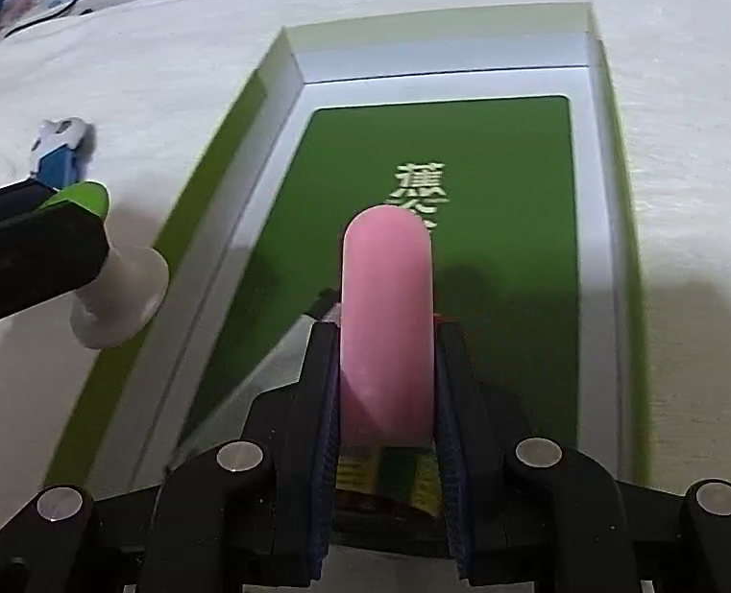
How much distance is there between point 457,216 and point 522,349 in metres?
0.060

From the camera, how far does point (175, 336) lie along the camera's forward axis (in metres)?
0.196

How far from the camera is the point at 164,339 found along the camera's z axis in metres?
0.191

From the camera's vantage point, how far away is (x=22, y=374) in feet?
0.724

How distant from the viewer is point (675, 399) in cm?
14.6

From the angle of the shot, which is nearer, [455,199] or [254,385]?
[254,385]

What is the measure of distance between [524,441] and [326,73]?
235 millimetres

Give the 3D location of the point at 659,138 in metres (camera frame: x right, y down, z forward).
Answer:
(0.116, -0.058, 0.206)

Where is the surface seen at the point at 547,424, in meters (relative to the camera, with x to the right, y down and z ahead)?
(0.049, 0.036, 0.153)

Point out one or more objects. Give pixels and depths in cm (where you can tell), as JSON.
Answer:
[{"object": "box", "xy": [615, 222]}, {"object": "pink clip", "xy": [386, 308], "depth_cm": 11.0}, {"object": "jar", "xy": [120, 294], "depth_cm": 14.3}]

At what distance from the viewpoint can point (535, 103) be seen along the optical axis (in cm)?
23.5

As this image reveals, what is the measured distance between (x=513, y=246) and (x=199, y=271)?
11.1 cm

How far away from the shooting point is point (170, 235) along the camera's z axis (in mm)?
194

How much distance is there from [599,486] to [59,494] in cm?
7.4

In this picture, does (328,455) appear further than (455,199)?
No

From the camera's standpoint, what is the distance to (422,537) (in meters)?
0.139

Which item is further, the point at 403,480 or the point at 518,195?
the point at 518,195

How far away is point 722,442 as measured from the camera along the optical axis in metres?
0.134
